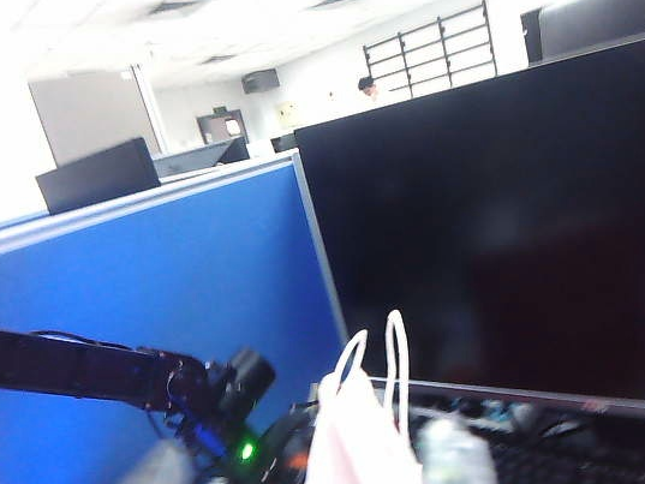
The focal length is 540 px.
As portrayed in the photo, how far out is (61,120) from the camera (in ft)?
10.128

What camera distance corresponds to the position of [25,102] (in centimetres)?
298.9

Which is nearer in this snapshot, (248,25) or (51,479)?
(51,479)

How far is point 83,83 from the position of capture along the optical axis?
3140mm

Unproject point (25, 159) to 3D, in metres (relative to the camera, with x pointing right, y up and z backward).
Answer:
(-1.553, 0.436, -2.967)

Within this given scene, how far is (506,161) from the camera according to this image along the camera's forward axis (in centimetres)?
54.1

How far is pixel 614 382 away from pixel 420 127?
1.086 ft

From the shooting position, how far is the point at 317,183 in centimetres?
69.9

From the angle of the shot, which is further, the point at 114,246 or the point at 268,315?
the point at 268,315

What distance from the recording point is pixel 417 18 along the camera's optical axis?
6.856 meters

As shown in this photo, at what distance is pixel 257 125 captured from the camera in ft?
23.763

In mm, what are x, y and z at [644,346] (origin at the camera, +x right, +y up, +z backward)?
(312, -101, -518)

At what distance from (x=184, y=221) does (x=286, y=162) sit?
0.237 m

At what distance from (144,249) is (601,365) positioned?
624 millimetres

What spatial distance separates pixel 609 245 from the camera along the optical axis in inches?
19.98

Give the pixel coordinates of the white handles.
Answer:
[394, 357]

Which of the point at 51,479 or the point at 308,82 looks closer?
the point at 51,479

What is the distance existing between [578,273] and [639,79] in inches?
7.44
